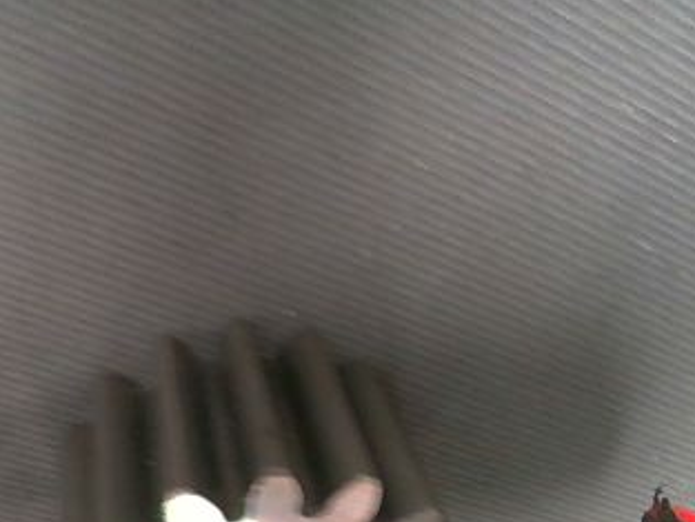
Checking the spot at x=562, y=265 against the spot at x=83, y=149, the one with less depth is the spot at x=83, y=149.
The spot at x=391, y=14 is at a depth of 9 centimetres.
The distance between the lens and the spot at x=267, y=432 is 8 centimetres.
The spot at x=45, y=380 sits 10 centimetres from the camera.
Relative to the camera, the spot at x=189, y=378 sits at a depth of 9 centimetres.
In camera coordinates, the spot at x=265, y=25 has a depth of 8 centimetres.
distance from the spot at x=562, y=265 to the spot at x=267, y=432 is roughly 4 centimetres
